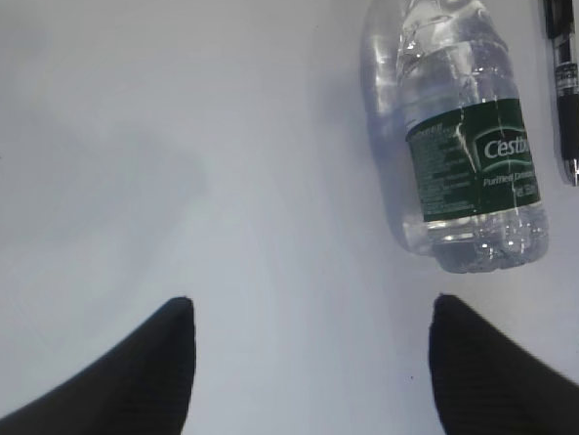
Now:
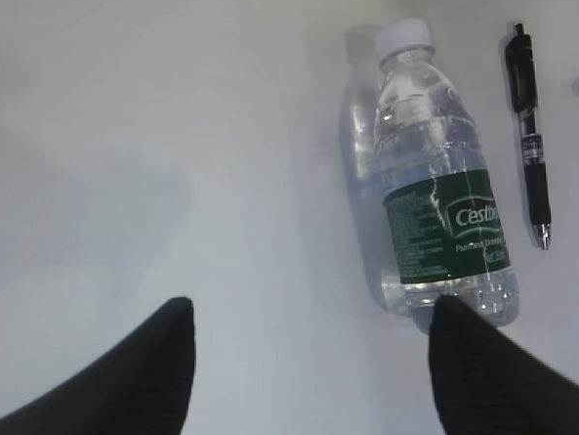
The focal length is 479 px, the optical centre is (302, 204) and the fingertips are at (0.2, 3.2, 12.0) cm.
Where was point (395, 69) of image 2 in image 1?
out of view
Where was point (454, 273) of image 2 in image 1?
[480, 208]
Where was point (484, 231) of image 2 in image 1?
[514, 164]
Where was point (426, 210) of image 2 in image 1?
[452, 143]
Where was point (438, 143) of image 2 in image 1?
[467, 71]
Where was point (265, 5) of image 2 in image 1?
out of view
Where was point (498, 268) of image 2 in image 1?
[527, 203]
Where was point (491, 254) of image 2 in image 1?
[521, 188]
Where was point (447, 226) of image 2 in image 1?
[475, 159]
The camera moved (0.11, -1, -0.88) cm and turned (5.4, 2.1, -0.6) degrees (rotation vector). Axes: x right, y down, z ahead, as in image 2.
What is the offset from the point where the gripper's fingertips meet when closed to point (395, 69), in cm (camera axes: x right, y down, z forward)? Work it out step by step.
In image 1: out of view, so can't triangulate
Depth by eye ≈ 28.2 cm
Right of the camera = (x - centre x) · depth / focal length = (395 - 302) · 28.2 / 479 = 5.5 cm
Down from the camera = (y - centre y) · depth / focal length = (69 - 204) · 28.2 / 479 = -7.9 cm
Offset = (right, down, depth) - fingertips = (5.5, -7.9, 28.2) - (0.2, 3.2, 12.0) = (5.3, -11.1, 16.2) cm
Would the fingertips close on that exact spot? no
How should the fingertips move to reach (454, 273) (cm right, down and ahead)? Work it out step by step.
In image 1: (480, 208)
Lens distortion: small
Corrected for the turn = (480, 208) rotated by (-5.4, -2.1, 0.6) degrees = (461, 255)
Disparity in y = 255 - 273 = -18 px
Pixels from centre = 255 - 204 = 51 px
Depth = (focal length · move down - pixels from centre · move ahead) / disparity = (479 · (-1) - 51 · (-0.88)) / (-18) = (-479 - (-44.88)) / (-18) = -434.12 / (-18) = 24.1 cm
Right of the camera = (x - centre x) · depth / focal length = (454 - 302) · 24.1 / 479 = 7.6 cm
Down from the camera = (y - centre y) · depth / focal length = (273 - 204) · 24.1 / 479 = 3.5 cm
Offset = (right, down, depth) - fingertips = (7.6, 3.5, 24.1) - (0.2, 3.2, 12.0) = (7.4, 0.3, 12.1) cm
Would the fingertips close on that exact spot? no
